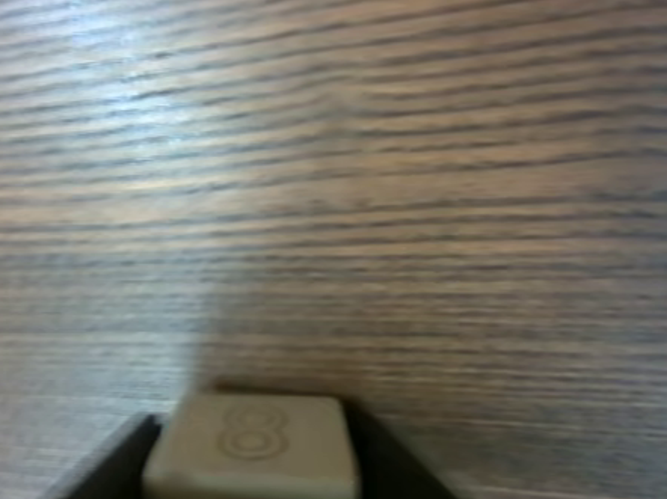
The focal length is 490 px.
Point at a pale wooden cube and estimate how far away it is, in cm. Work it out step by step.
Pixel: (251, 469)
Edge pixels: (147, 465), (355, 465)
Size in pixels = 355 − 147 = 208 px
Actual size ≈ 3.1 cm
Depth = focal length × actual size / size in pixels = 490 × 3.1 / 208 = 7.3 cm
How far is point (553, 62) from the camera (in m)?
0.073
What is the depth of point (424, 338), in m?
0.090
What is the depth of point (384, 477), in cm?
7.0
